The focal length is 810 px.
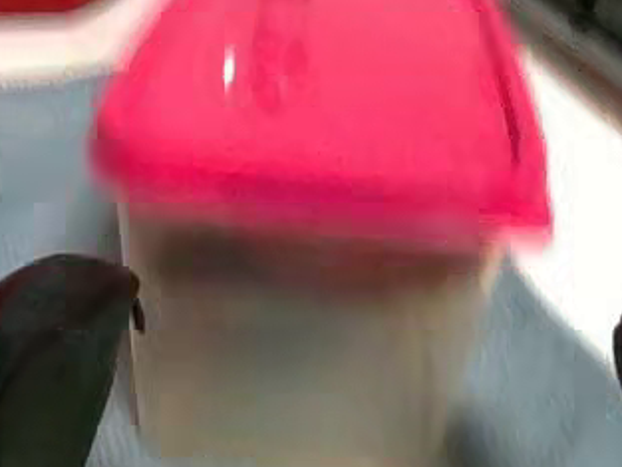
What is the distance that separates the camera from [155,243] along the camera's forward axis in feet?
0.371

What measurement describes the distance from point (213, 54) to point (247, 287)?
38 millimetres

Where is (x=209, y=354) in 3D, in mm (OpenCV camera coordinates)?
(-16, 19, 124)

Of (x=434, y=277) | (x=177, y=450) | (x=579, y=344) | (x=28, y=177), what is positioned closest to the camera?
(x=434, y=277)

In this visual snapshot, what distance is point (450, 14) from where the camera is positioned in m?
0.153

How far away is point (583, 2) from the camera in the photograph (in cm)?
32.7

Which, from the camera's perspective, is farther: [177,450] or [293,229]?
[177,450]

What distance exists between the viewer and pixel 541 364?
0.168 metres

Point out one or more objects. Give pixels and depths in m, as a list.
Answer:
- pink lid (320, 136): 0.110 m

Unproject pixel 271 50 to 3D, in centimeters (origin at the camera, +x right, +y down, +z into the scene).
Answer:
(-0.6, -3.0, 13.0)

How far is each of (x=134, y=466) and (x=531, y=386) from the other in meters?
0.080

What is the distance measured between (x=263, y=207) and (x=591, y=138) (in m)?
0.194

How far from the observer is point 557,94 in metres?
0.292

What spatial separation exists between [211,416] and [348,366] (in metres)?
0.025

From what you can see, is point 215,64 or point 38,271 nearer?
point 38,271

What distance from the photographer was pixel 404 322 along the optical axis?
117 mm

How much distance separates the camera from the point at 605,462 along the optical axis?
149 mm

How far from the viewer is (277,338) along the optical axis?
0.121 m
